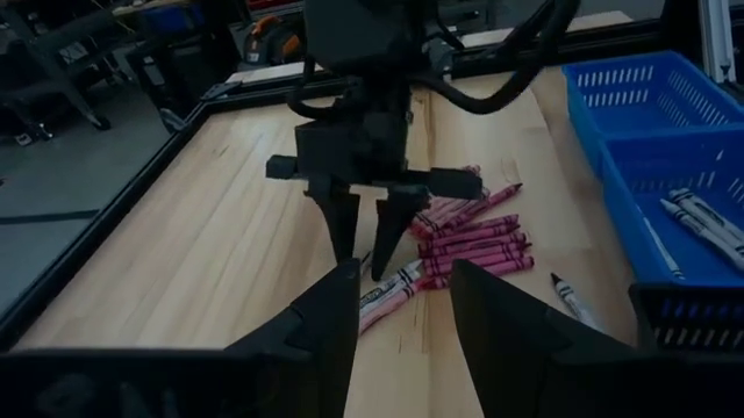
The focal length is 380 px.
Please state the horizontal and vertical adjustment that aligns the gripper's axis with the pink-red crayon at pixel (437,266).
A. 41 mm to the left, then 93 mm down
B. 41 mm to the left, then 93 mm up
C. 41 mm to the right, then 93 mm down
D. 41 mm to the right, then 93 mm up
C
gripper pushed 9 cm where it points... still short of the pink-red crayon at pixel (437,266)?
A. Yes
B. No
A
